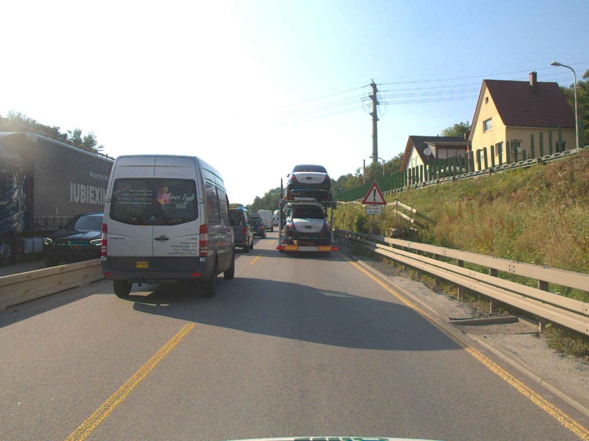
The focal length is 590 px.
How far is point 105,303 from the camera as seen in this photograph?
431 inches

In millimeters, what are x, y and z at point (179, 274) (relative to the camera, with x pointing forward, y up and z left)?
(10253, -884, 1970)

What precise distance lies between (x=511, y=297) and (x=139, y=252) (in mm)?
6026

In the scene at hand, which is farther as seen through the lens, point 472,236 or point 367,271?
point 472,236

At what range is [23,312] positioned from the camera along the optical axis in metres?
9.84

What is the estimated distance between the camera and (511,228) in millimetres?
17865

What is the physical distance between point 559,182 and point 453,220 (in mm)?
4318

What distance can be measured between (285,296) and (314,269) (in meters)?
6.81

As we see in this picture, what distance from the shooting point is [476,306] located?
1034 cm

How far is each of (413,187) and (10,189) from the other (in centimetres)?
3090

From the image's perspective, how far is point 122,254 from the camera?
33.5ft

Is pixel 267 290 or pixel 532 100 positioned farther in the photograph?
pixel 532 100

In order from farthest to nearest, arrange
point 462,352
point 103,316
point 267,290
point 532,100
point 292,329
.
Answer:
point 532,100 → point 267,290 → point 103,316 → point 292,329 → point 462,352

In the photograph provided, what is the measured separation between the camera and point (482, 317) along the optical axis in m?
9.28

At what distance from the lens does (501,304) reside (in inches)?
382

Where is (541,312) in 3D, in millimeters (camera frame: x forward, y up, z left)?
(7150, -1062, -2999)

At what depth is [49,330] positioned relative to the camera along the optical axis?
8260 millimetres

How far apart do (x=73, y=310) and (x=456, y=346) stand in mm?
6331

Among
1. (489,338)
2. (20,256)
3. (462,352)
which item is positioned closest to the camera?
(462,352)

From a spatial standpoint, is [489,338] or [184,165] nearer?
[489,338]

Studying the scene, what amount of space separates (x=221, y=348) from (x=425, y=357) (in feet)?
7.83

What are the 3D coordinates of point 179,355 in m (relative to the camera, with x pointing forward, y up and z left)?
(6.72, -1.45, 1.30)

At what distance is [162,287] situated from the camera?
11.4 meters
